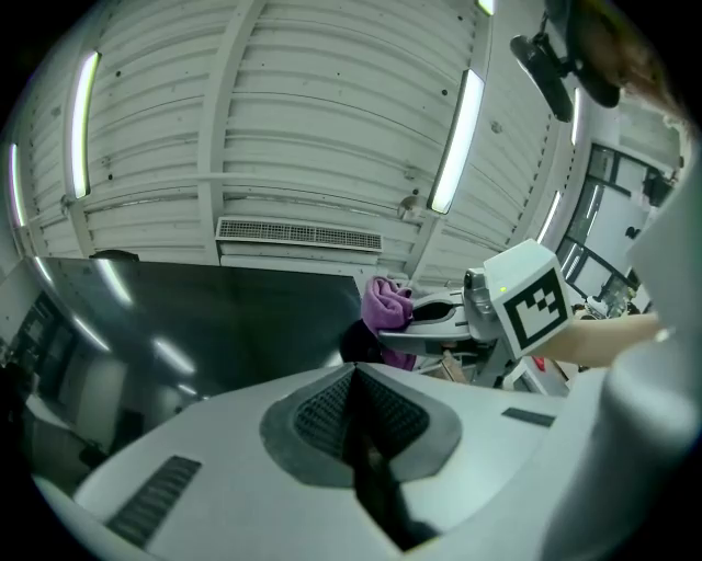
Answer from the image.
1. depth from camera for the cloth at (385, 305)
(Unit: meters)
0.163 m
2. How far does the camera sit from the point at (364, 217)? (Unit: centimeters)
139.6 cm
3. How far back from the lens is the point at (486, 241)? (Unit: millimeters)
1907 mm
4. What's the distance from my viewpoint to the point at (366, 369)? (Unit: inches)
4.0 in
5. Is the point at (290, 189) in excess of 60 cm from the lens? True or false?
true
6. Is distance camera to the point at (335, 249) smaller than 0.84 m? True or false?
false
